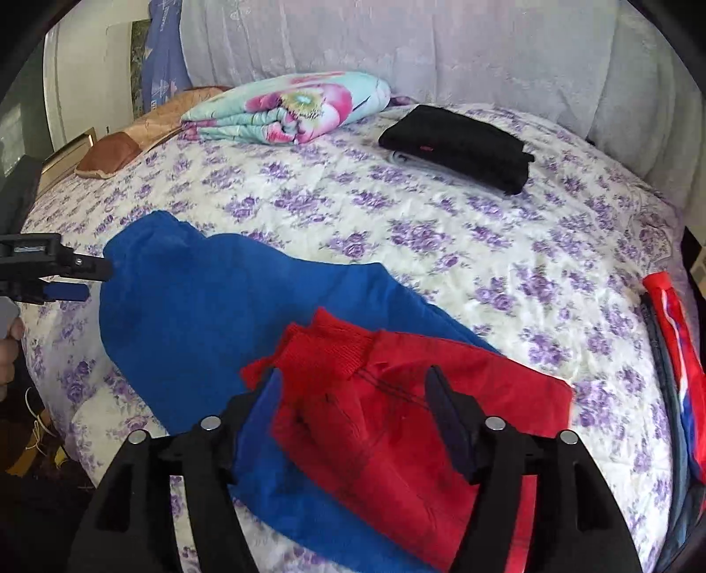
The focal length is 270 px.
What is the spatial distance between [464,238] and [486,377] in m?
0.20

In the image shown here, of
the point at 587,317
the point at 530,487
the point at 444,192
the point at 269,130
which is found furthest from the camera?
the point at 269,130

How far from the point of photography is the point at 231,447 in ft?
0.21

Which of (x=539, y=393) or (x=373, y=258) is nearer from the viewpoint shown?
(x=539, y=393)

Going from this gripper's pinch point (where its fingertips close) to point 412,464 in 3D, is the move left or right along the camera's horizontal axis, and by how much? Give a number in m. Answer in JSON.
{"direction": "right", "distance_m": 0.031}

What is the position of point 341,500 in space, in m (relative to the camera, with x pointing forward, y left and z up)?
(0.119, 0.007, -0.109)

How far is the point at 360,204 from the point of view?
33.7 centimetres

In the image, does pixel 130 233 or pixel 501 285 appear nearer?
pixel 130 233

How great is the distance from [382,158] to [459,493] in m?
0.50

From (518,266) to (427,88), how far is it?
636 mm

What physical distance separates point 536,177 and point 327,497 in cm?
68.1

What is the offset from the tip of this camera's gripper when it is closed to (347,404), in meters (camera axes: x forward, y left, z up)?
(0.006, 0.005, -0.018)

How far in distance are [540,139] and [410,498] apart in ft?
2.44

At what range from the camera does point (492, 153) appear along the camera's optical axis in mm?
365

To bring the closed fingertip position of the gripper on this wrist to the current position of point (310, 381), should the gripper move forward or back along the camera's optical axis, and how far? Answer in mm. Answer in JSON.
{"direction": "forward", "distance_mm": 22}

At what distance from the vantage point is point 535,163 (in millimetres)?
470

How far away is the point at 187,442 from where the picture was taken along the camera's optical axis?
2.39 inches

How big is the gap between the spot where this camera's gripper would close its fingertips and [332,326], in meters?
0.05

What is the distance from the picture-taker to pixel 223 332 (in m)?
0.18

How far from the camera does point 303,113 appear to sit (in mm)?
401

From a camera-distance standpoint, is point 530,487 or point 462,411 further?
point 530,487

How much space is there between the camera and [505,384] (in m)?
0.15

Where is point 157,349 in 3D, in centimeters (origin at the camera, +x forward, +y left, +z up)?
(15.9, 14.5, -3.6)

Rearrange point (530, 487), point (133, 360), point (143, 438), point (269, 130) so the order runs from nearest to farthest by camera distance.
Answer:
point (143, 438), point (530, 487), point (133, 360), point (269, 130)

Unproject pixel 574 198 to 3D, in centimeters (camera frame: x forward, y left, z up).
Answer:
(43.3, -49.7, 23.2)

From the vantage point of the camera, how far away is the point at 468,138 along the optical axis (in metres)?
0.39

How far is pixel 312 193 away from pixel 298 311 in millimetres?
211
